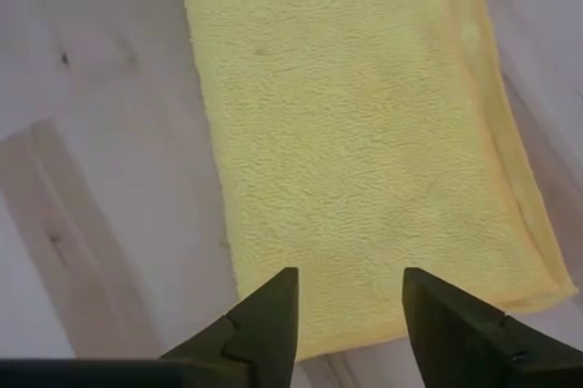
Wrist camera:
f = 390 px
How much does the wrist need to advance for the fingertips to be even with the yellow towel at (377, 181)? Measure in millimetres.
Approx. 89 mm.
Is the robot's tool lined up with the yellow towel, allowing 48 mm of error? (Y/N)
Y.
